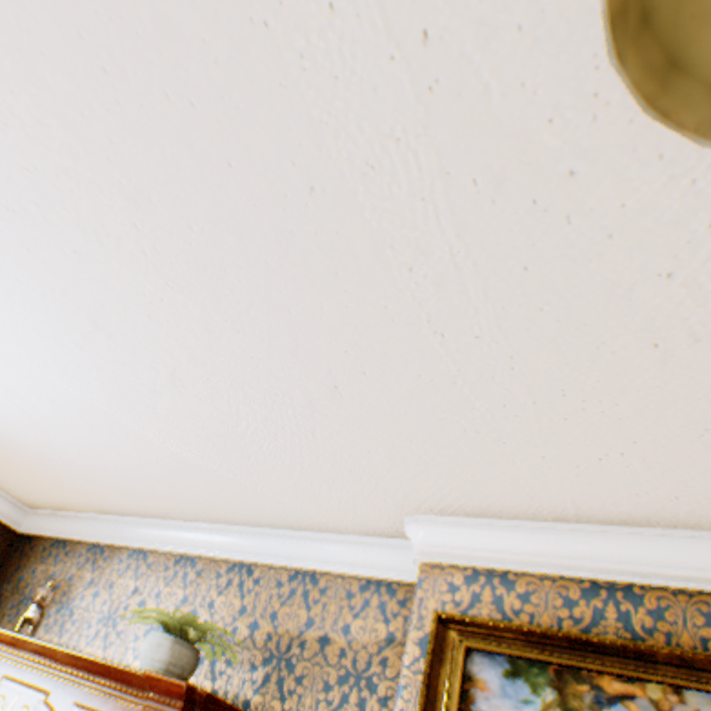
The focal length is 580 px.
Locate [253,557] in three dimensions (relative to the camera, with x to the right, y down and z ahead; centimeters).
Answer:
(-74, 145, 404)

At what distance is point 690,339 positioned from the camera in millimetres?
1939

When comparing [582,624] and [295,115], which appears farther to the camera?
[582,624]

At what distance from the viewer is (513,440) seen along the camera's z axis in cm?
255

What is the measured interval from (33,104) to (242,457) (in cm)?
212

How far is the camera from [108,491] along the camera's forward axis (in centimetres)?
437

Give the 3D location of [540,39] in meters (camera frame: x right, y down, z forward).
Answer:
(0.39, -0.69, 1.38)

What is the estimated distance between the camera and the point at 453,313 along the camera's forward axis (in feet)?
6.77

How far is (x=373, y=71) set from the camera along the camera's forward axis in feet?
4.89

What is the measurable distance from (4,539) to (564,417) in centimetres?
534

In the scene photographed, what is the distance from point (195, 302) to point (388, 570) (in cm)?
217

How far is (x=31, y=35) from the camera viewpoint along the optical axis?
5.18ft

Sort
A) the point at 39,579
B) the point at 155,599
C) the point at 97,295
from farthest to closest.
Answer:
1. the point at 39,579
2. the point at 155,599
3. the point at 97,295

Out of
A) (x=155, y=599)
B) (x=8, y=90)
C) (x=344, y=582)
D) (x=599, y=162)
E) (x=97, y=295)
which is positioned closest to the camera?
(x=599, y=162)

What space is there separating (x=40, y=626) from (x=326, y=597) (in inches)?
103

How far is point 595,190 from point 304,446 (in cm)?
188

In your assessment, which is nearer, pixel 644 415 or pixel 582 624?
pixel 644 415

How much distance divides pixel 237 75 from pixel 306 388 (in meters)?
1.39

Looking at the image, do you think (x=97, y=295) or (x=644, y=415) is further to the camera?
(x=97, y=295)

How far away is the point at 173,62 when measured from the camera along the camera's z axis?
157cm

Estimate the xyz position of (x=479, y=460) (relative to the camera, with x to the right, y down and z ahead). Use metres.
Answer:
(0.54, 0.48, 2.74)

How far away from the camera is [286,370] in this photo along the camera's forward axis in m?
2.54

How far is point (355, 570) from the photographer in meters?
3.68
